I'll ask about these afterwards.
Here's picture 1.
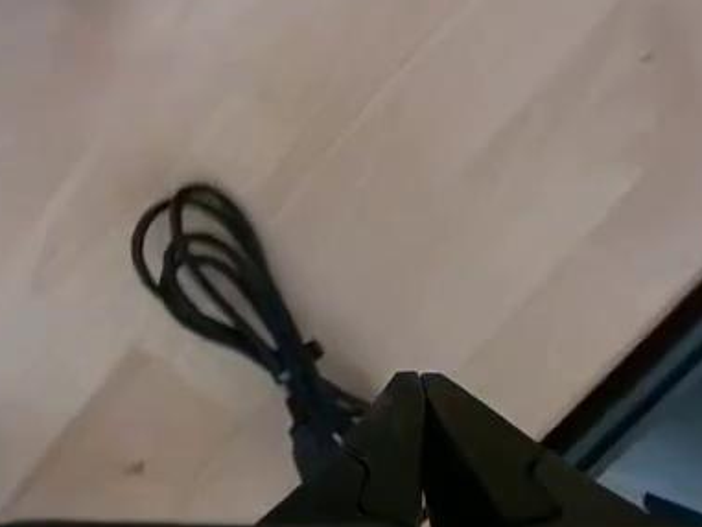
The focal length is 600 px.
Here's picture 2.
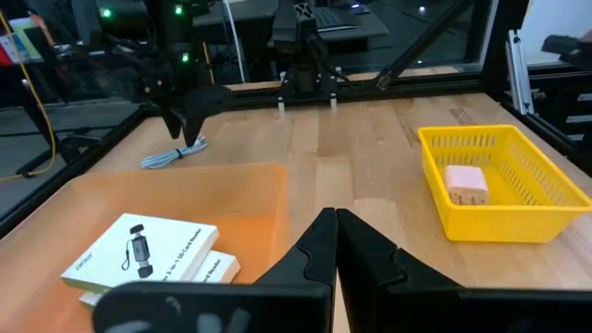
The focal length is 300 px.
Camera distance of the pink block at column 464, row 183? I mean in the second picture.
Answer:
0.322 meters
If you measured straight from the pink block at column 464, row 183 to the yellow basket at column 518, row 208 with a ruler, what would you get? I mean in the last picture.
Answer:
0.074 meters
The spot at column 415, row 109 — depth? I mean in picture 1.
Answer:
0.187 meters
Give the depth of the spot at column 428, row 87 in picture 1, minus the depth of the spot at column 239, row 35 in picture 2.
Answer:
-0.687 meters
